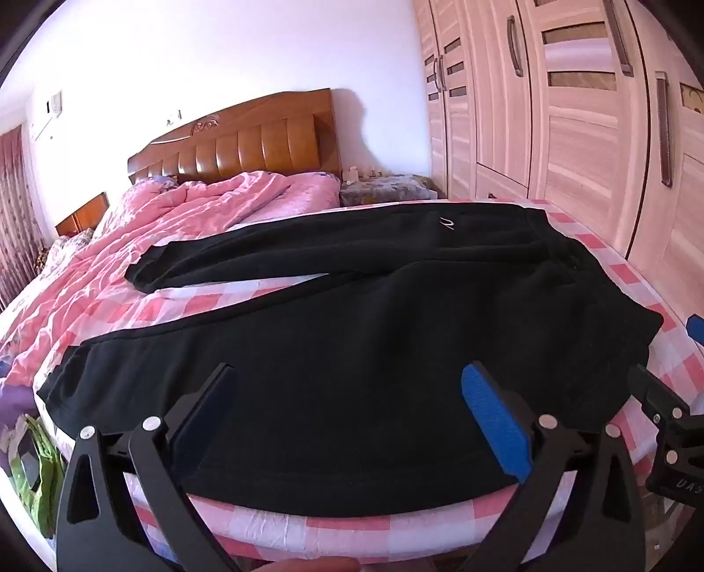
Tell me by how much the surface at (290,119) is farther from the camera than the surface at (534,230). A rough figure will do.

My estimate is 1.06 m.

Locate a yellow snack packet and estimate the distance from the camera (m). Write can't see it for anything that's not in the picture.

can't see it

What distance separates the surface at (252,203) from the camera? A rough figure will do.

Around 1.06 m.

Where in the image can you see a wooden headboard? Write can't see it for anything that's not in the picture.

(237,145)

